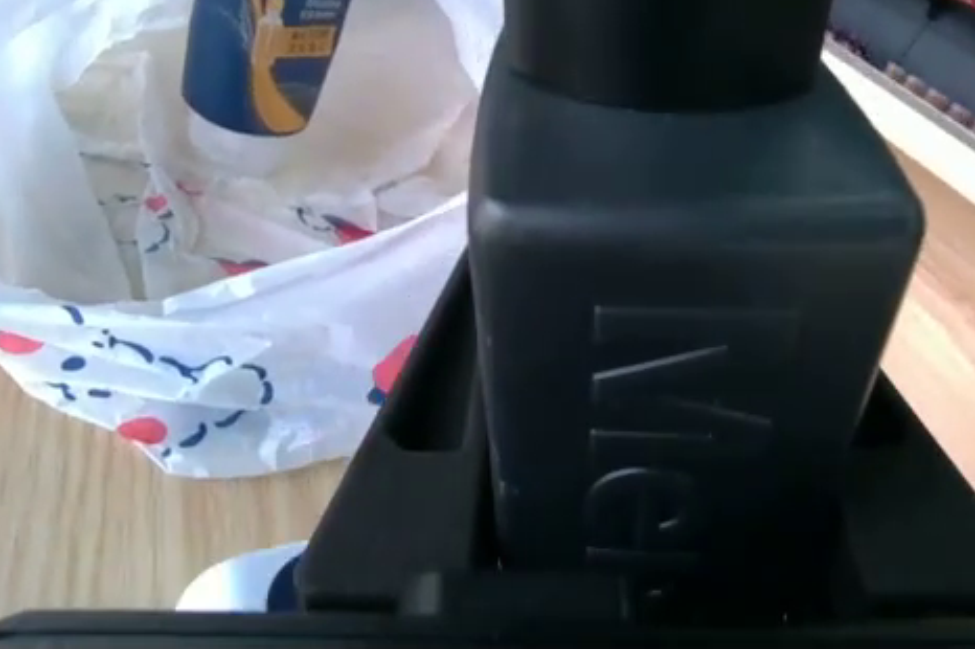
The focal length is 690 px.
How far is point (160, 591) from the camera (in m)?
0.181
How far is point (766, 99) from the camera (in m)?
0.064
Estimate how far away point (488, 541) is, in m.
0.076
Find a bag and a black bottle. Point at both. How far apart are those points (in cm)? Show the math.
Bag: pixel (193, 300), depth ~ 21.9 cm
Black bottle: pixel (695, 208), depth ~ 5.4 cm
Offset in the image plane ~ 13.2 cm
Depth offset = 21.9 - 5.4 = 16.5 cm
Distance = sqrt(offset in the image plane**2 + depth offset**2) = sqrt(13.2**2 + 16.5**2) = 21.1 cm
